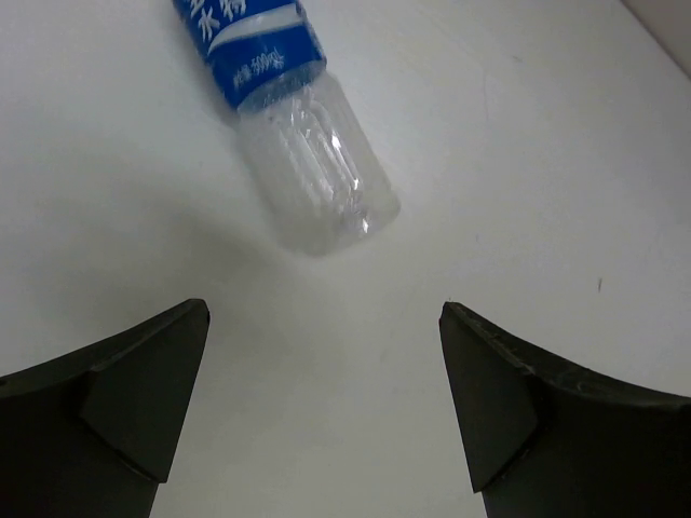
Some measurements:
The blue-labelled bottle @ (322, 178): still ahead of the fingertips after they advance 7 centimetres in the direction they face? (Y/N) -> Y
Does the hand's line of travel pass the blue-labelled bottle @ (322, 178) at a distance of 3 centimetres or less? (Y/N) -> N
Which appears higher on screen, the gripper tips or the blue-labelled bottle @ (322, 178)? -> the blue-labelled bottle @ (322, 178)
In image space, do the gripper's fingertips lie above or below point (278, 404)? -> above
